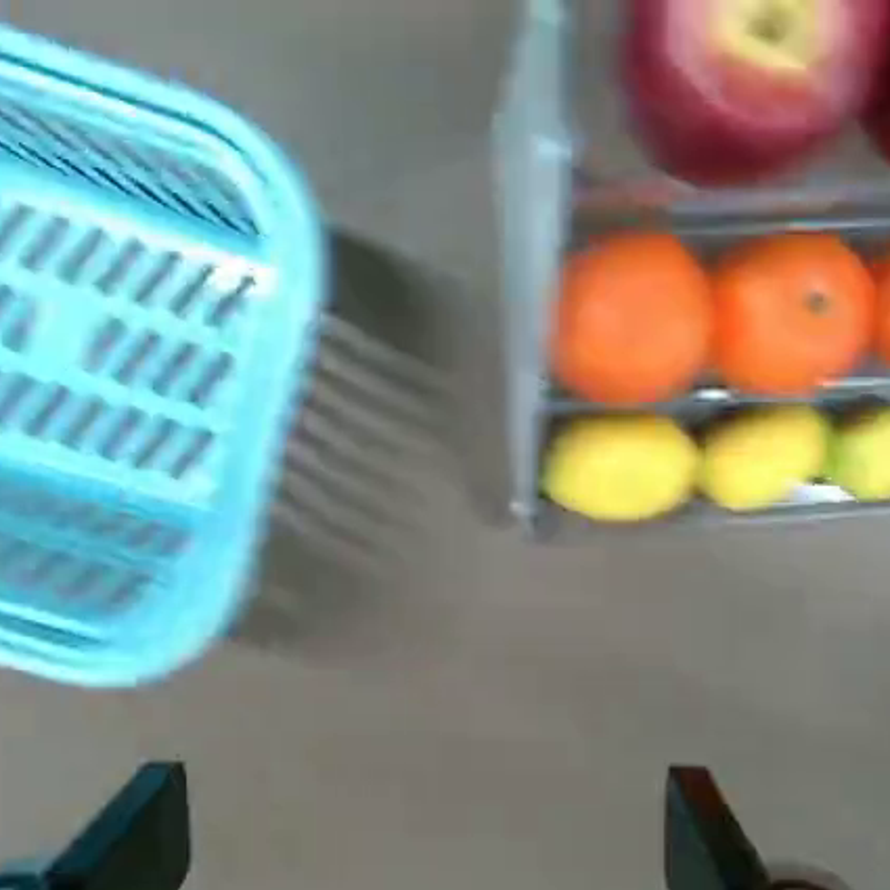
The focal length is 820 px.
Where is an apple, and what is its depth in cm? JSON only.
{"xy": [738, 84], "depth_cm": 23.0}
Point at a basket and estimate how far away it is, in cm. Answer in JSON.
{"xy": [63, 260], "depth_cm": 46.6}
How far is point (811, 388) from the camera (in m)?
0.364
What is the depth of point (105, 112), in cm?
29.7
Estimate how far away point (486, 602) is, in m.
0.517
